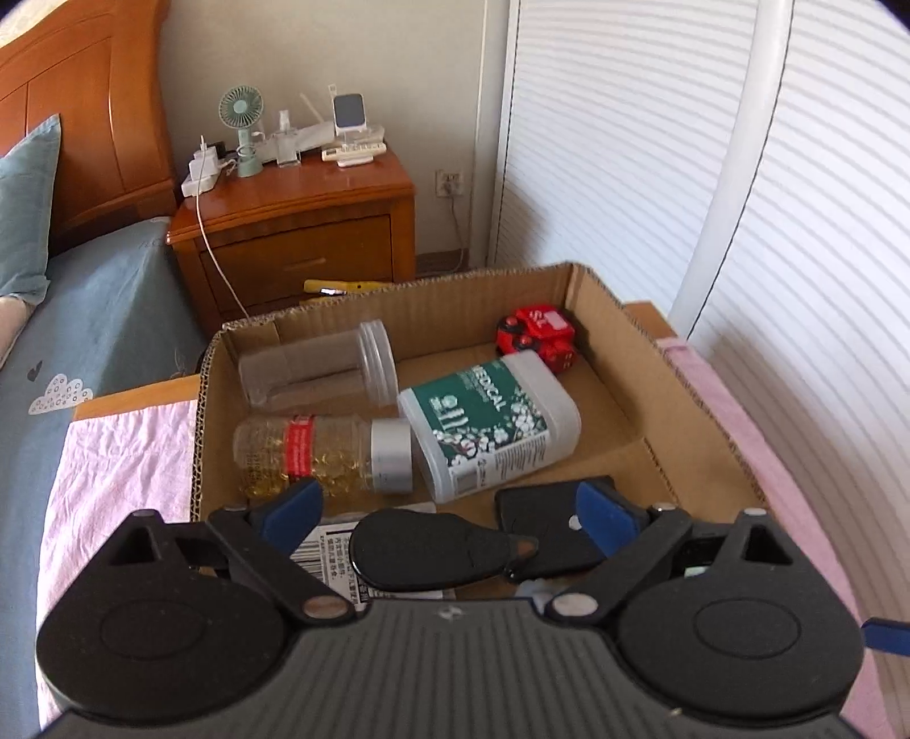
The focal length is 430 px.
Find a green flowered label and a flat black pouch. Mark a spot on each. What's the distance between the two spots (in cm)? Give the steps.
Green flowered label: pixel (488, 420), depth ≈ 21.1 cm
Flat black pouch: pixel (545, 511), depth ≈ 20.8 cm
Difference in the image plane ≈ 5.6 cm
Depth difference = 21.1 − 20.8 = 0.3 cm
Total distance = √(difference in the image plane² + depth difference²) = √(5.6² + 0.3²) = 5.6 cm
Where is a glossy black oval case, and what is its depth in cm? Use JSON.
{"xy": [438, 548], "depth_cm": 18.2}
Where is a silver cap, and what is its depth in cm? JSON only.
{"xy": [392, 456], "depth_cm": 20.2}
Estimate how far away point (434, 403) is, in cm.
22.1
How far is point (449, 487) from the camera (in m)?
0.201
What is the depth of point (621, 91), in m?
0.566
